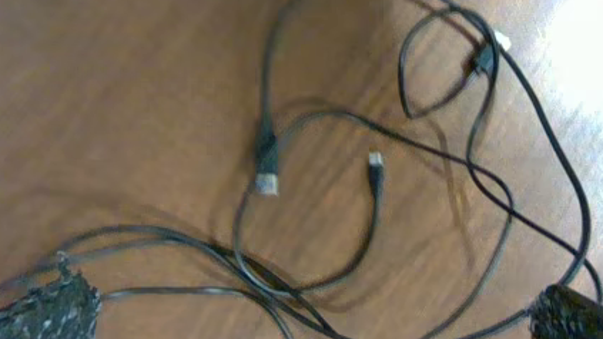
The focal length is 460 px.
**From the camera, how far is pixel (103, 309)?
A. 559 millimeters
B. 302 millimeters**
B

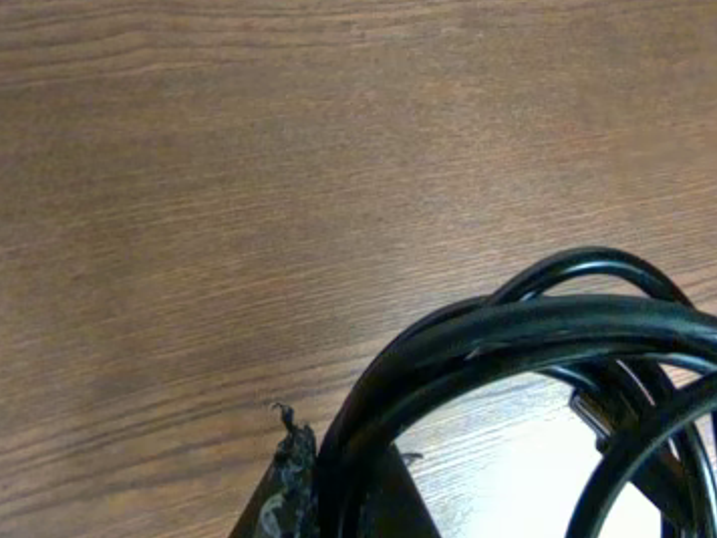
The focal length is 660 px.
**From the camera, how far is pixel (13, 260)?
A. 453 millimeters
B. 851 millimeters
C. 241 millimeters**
C

